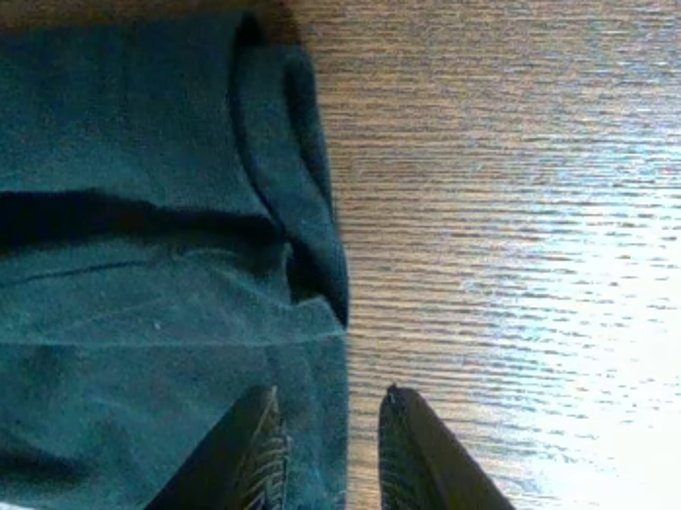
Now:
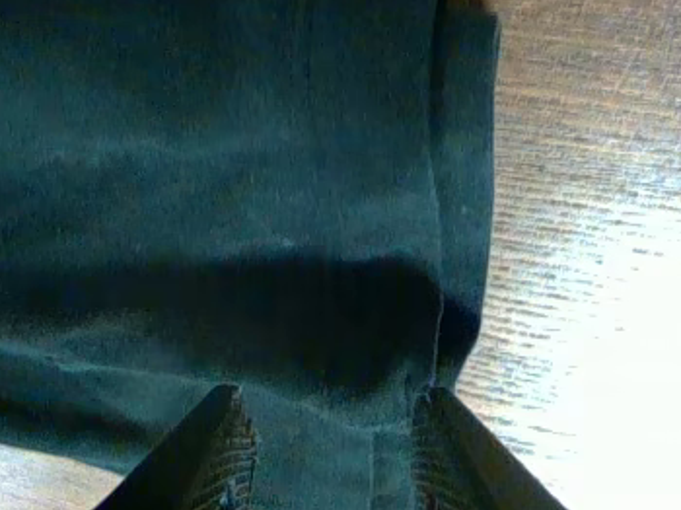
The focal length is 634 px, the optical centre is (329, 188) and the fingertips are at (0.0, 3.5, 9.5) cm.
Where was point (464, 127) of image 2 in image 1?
[271, 153]
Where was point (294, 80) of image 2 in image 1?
[116, 122]
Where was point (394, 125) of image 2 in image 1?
[207, 154]
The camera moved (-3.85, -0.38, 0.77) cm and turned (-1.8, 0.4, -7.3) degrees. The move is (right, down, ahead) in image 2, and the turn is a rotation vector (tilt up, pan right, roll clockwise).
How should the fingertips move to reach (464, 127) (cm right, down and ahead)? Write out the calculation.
Match in image 1: (271, 153)
Lens distortion: small
Without the rotation = (271, 153) rotated by (1.8, -0.4, 7.3) degrees = (273, 126)
Parallax in x = 273 - 464 = -191 px
Pixels from centre = 273 - 329 = -56 px
Depth = (focal length * move right - pixels from centre * move ahead) / parallax = (634 * (-3.85) - (-56) * 0.77) / (-191) = (-2440.9 - (-43.12)) / (-191) = -2397.78 / (-191) = 12.6 cm
Right of the camera = (x - centre x) * depth / focal length = (464 - 329) * 12.6 / 634 = 2.7 cm
Down from the camera = (y - centre y) * depth / focal length = (127 - 188) * 12.6 / 634 = -1.2 cm
Offset = (right, down, depth) - fingertips = (2.7, -1.2, 12.6) - (0.0, 3.5, 9.5) = (2.7, -4.7, 3.1) cm
Would the fingertips close on that exact spot? no
